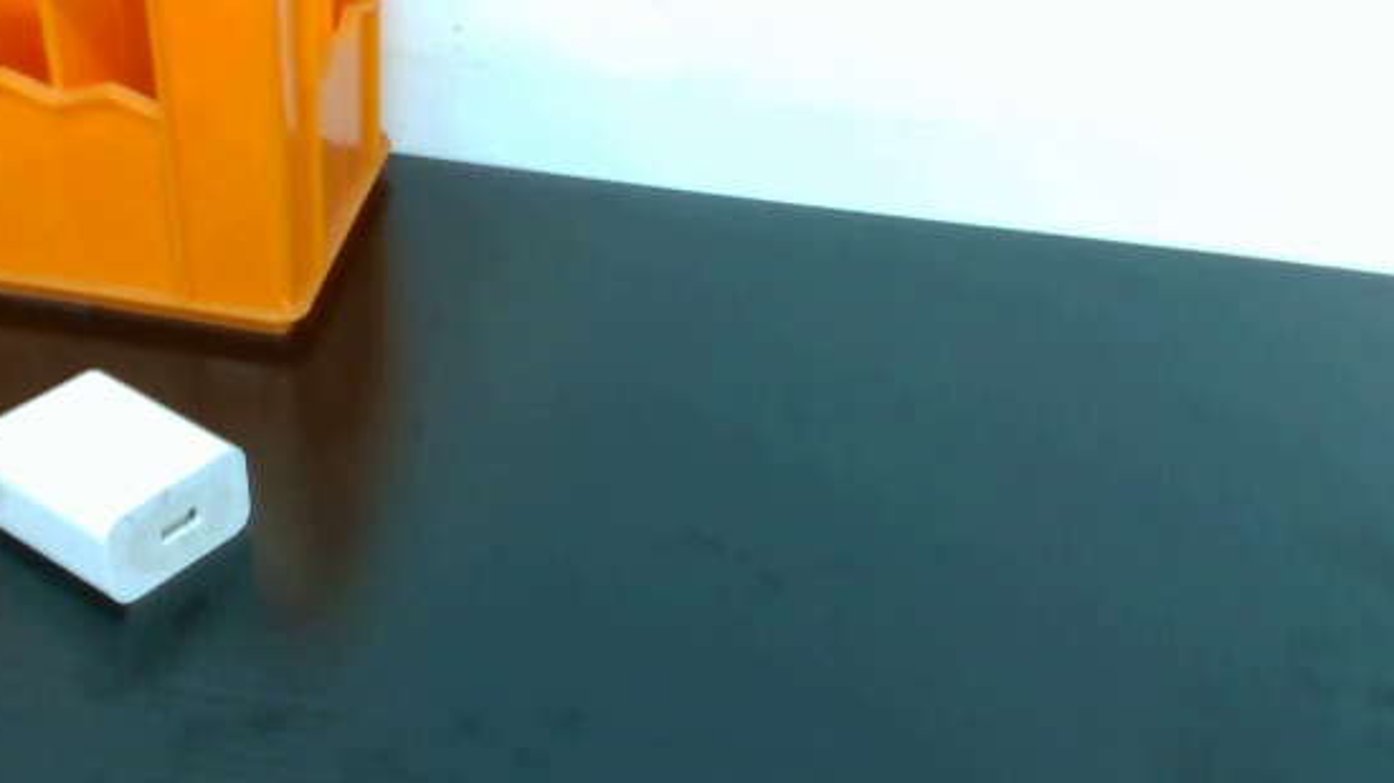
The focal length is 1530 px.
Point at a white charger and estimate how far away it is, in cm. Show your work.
Position in the image: (115, 487)
Edges: (3, 416), (213, 547)
Span in the image = sqrt((213 - 3)^2 + (547 - 416)^2) = 248 px
Physical span: about 6.3 cm
Depth = focal length * physical span / span in the image = 1530 * 6.3 / 248 = 38.9 cm
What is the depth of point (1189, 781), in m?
0.392
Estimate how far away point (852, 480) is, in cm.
47.3
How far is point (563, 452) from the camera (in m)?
0.467
